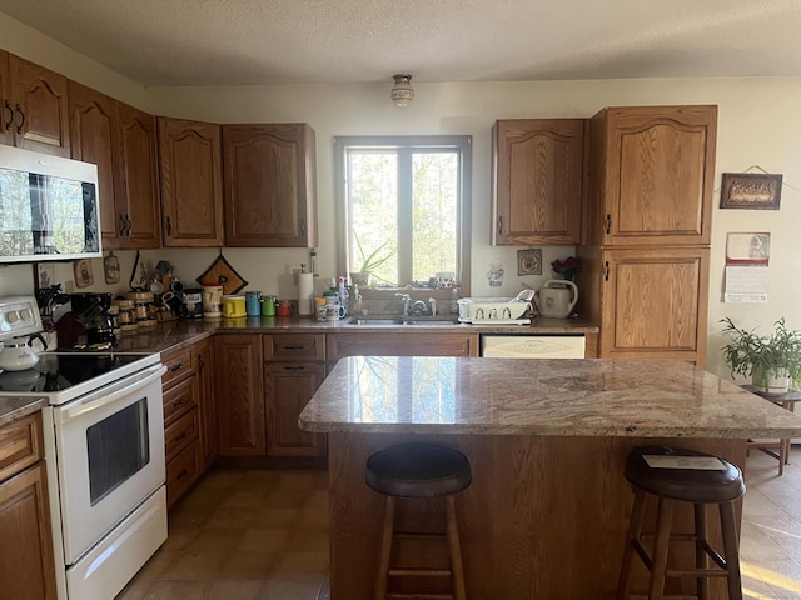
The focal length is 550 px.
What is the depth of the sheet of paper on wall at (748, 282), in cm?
366.8
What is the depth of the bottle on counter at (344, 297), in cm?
372.9
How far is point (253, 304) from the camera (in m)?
3.740
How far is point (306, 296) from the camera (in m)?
3.746
